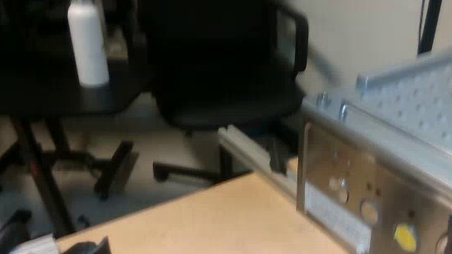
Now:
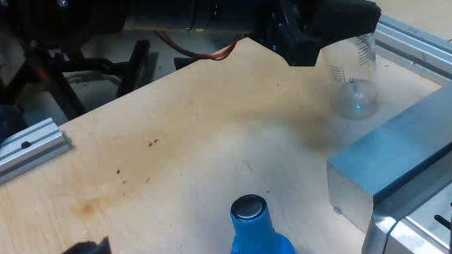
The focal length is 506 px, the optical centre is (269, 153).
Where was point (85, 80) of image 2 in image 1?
[66, 168]
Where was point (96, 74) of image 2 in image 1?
[78, 165]
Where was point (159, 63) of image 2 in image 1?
[139, 163]
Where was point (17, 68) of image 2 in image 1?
[5, 148]
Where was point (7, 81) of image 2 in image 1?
out of view
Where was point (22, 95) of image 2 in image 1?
[3, 175]
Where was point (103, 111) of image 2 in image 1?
[92, 233]
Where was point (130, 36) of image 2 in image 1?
[116, 133]
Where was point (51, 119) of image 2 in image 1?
[51, 237]
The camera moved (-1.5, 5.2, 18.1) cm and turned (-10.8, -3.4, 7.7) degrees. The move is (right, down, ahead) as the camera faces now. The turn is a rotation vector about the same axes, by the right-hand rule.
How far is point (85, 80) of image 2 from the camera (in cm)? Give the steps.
Match in image 1: (66, 168)
Lens distortion: small
Without the rotation = (66, 168) rotated by (10.8, 3.4, -7.7) degrees = (96, 98)
Shift in y = 98 - 80 = 18 px
Pixels from centre = 98 - 153 = -55 px
Depth = (focal length * move down - pixels from centre * move ahead) / shift = (506 * 5.2 - (-55) * 18.1) / 18 = (2631.2 - (-995.5)) / 18 = 3626.7 / 18 = 201.5 cm
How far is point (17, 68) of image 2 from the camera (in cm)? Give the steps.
Match in image 1: (5, 148)
Lens distortion: small
Without the rotation = (5, 148) rotated by (10.8, 3.4, -7.7) degrees = (34, 86)
Shift in y = 86 - 68 = 18 px
Pixels from centre = 86 - 153 = -67 px
Depth = (focal length * move down - pixels from centre * move ahead) / shift = (506 * 5.2 - (-67) * 18.1) / 18 = (2631.2 - (-1212.7)) / 18 = 3843.9 / 18 = 213.6 cm
